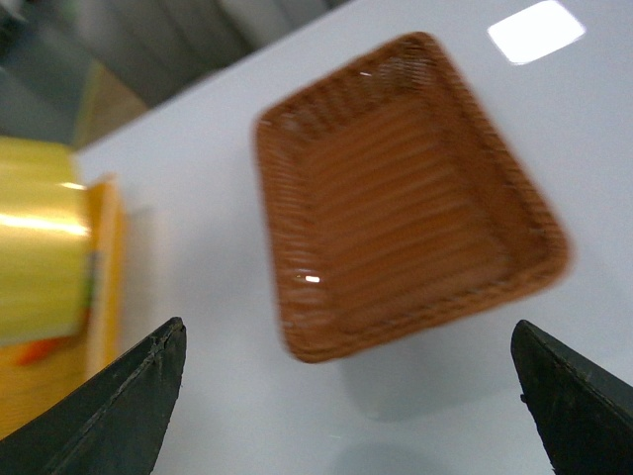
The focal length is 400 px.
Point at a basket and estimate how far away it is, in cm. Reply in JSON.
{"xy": [396, 208], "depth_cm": 42.1}
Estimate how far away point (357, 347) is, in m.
0.332
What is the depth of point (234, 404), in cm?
40.4
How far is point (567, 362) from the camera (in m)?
0.080
